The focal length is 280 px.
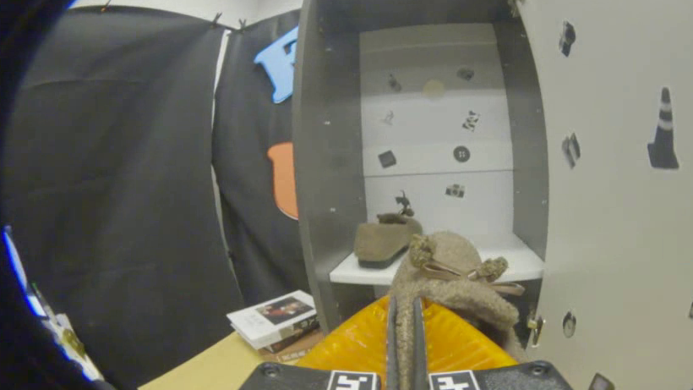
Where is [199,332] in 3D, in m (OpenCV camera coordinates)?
(-0.632, 0.613, 0.865)

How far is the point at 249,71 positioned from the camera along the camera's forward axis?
1.04 m

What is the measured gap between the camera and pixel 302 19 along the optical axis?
0.38m

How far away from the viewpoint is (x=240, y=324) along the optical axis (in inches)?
23.54

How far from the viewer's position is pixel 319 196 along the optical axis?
1.464 ft

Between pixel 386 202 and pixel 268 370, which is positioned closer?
pixel 268 370

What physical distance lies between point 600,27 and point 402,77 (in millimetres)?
540

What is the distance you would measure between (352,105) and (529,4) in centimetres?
44.2

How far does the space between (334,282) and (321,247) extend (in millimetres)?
80

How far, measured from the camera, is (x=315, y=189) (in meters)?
0.43

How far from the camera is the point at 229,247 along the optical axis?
1.07 meters

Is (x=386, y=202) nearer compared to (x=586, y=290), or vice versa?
(x=586, y=290)

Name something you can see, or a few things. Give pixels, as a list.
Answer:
- light wood desk (207,381)

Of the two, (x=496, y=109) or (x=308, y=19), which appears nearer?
(x=308, y=19)

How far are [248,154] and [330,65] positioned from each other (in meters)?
0.64

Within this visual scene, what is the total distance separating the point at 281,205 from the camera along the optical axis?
96.1cm

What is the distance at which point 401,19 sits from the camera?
54.7 cm

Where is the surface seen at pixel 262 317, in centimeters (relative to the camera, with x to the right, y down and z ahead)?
(-23.5, 35.8, 63.6)
